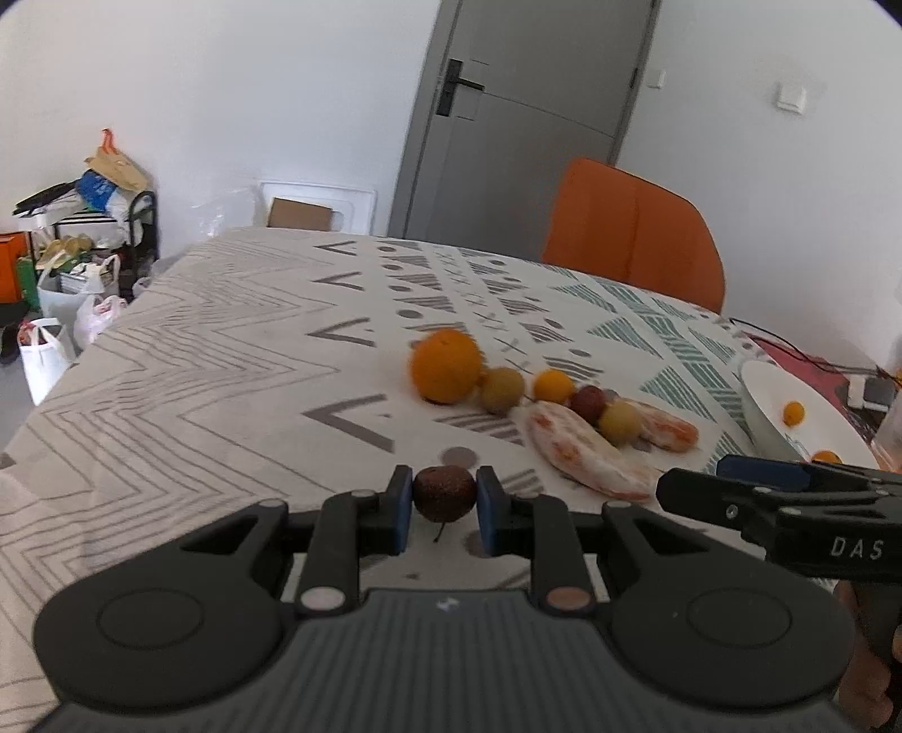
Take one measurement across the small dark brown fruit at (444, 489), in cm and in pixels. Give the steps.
True size: about 2.0 cm
Edge pixels: (444, 465), (444, 524)
Size in pixels = 524 - 465 = 59 px
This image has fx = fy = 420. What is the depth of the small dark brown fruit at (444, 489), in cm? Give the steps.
Distance = focal length * true size / size in pixels = 420 * 2.0 / 59 = 14.2 cm
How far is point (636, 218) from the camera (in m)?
0.767
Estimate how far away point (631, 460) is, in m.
0.216
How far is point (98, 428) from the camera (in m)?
0.149
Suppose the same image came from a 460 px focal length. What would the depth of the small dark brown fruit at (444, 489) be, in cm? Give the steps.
Distance = focal length * true size / size in pixels = 460 * 2.0 / 59 = 15.6 cm
